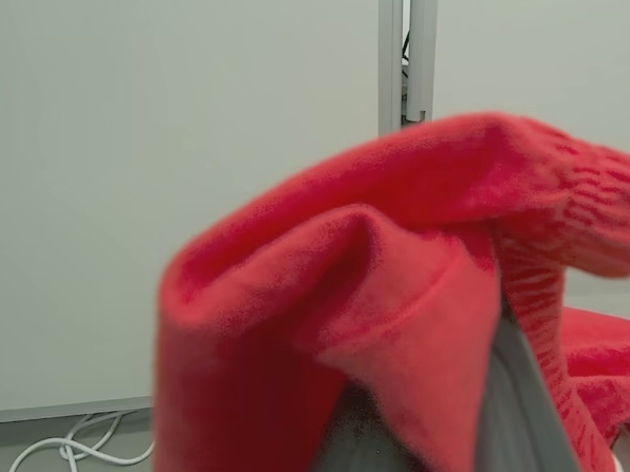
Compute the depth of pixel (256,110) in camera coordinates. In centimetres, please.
About 70.0 centimetres from the camera.
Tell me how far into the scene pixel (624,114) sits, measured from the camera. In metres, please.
Roughly 0.685 metres.
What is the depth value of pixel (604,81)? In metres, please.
Maybe 0.668 metres.
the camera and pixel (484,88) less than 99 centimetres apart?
Yes
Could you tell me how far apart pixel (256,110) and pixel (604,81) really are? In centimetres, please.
~48.8 centimetres
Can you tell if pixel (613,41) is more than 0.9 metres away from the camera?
No
